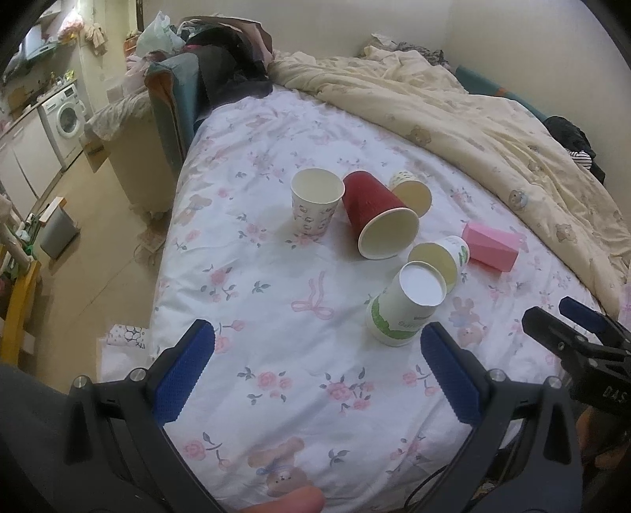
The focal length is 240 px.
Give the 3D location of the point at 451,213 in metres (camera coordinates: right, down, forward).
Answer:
(0.253, -0.075, 0.404)

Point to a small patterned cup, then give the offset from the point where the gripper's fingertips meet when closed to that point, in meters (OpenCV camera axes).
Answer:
(410, 191), offset (0.144, -0.129, 0.216)

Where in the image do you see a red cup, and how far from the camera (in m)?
(379, 215), 0.271 m

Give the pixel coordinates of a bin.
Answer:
[59,233]

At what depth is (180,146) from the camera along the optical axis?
0.454 metres

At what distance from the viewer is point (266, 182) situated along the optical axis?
393 millimetres

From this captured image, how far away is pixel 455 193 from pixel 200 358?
1.666 ft

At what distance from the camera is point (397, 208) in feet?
0.886

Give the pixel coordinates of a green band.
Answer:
(385, 326)

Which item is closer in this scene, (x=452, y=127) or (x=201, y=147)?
(x=201, y=147)

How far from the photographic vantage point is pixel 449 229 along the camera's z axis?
37.8 centimetres

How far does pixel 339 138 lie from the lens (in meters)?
0.524

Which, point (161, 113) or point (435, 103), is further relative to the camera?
point (435, 103)

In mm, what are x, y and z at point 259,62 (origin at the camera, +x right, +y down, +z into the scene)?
(-272, -896, 857)

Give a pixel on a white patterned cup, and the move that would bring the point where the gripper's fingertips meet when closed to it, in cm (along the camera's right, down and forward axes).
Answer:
(316, 201), offset (-0.1, -9.6, 15.3)

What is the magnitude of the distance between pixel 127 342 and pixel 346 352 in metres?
0.602

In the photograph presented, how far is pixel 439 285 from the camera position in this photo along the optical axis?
0.218 meters

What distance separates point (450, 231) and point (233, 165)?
1.332 ft

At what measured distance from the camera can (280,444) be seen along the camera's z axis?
6.56 inches

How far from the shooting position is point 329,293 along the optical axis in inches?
11.23

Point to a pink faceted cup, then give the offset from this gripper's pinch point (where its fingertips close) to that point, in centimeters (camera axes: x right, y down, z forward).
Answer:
(489, 247), offset (26.7, -4.5, 17.7)

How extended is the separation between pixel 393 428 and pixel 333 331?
0.411 feet
